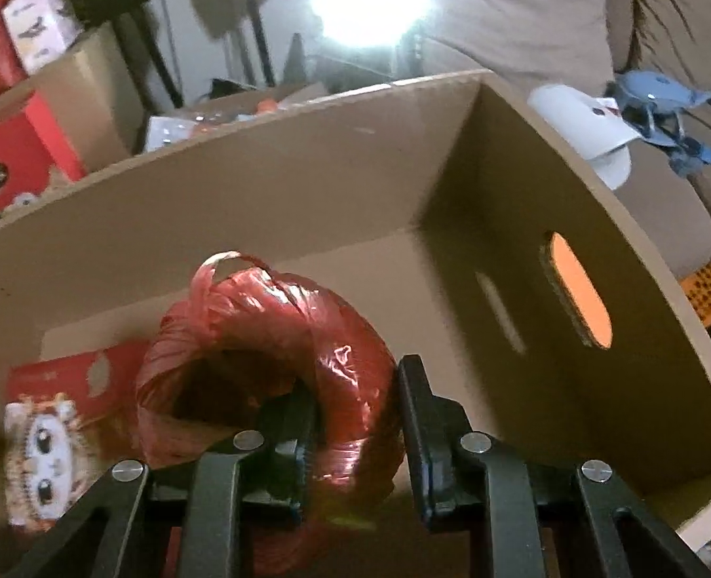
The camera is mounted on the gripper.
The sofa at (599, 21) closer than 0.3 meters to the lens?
no

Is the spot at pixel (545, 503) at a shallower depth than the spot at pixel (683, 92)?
yes

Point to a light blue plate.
No light blue plate in view, so I can't say.

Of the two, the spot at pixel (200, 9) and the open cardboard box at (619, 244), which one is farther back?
the spot at pixel (200, 9)

